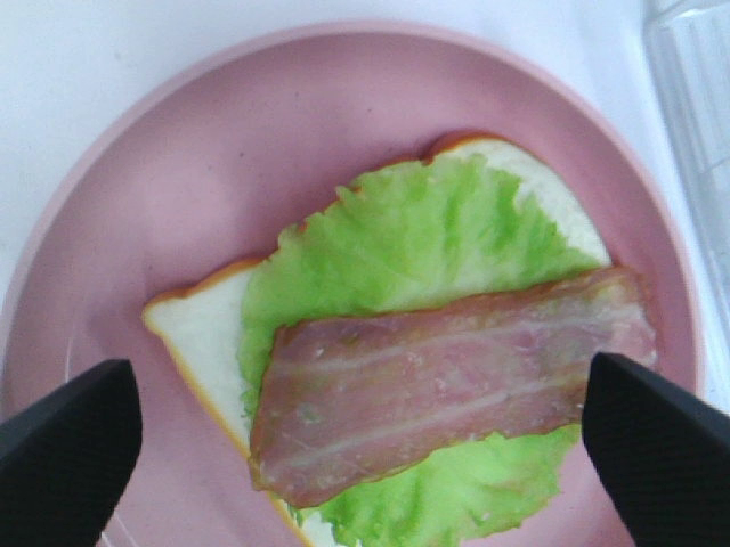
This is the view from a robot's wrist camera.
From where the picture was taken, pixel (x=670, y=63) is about 22 cm away.
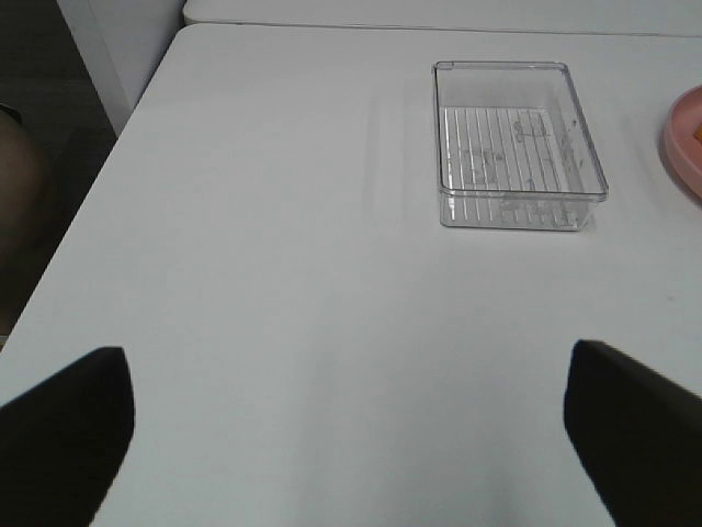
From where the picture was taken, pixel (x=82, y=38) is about 54 cm away.
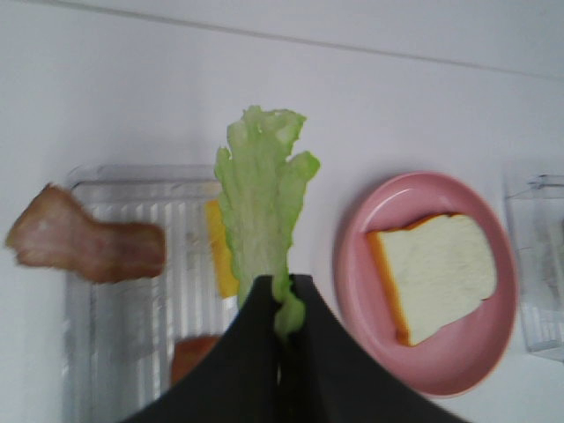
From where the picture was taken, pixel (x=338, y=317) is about 40 cm away.
